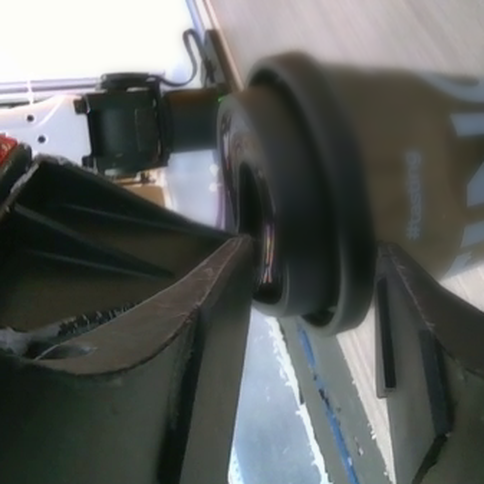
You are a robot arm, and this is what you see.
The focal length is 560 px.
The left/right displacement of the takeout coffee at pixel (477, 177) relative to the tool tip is 4.9 centimetres to the right.
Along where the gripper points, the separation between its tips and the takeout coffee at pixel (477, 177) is 2.5 centimetres.
